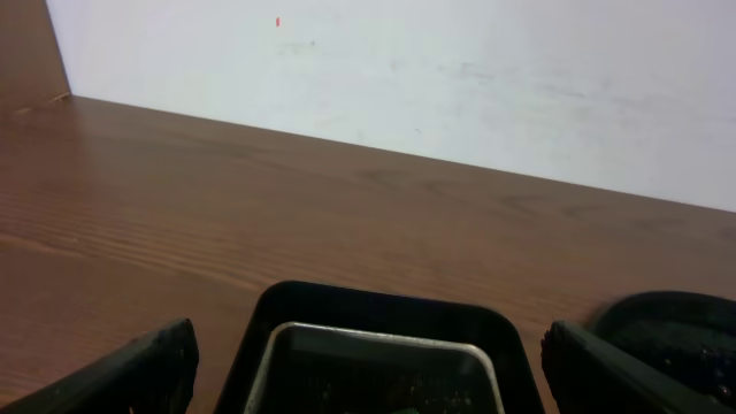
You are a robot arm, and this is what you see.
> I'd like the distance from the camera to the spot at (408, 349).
0.287 metres
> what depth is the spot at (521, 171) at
0.601 metres
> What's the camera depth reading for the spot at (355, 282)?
0.347 metres
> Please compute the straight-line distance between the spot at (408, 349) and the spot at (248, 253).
0.175 metres
